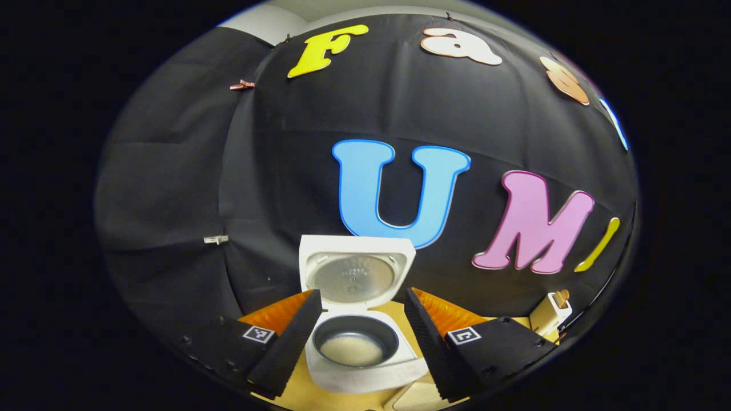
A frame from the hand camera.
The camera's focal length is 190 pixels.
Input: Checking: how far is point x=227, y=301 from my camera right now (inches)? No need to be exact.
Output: 21 in
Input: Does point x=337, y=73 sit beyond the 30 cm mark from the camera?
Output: Yes
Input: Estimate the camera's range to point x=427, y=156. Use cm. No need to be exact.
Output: 37 cm
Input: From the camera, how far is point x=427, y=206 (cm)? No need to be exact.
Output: 41 cm
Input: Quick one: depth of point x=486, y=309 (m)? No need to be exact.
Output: 0.46 m
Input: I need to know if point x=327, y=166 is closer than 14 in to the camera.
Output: No
